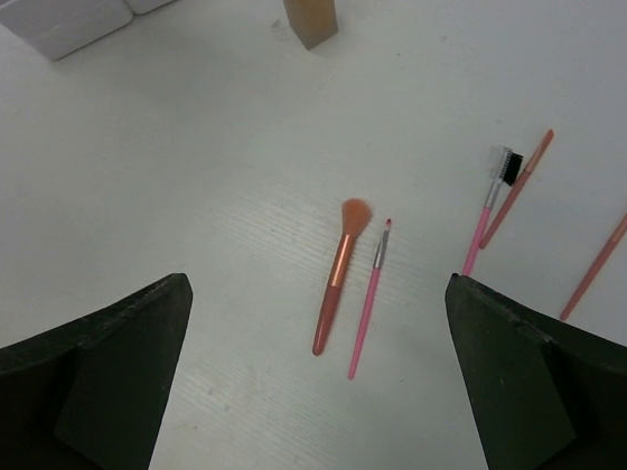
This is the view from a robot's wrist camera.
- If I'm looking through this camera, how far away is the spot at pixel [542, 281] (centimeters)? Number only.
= 30.9
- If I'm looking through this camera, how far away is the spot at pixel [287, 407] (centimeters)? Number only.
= 31.6
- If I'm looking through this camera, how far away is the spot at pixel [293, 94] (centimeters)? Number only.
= 36.3
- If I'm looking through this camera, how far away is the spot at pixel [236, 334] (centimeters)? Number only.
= 33.1
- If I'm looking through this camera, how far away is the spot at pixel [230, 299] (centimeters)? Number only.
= 33.6
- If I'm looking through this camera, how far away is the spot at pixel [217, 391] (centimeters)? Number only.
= 32.4
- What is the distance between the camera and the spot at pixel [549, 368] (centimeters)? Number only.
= 8.1
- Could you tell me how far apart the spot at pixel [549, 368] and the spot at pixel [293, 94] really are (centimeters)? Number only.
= 32.1
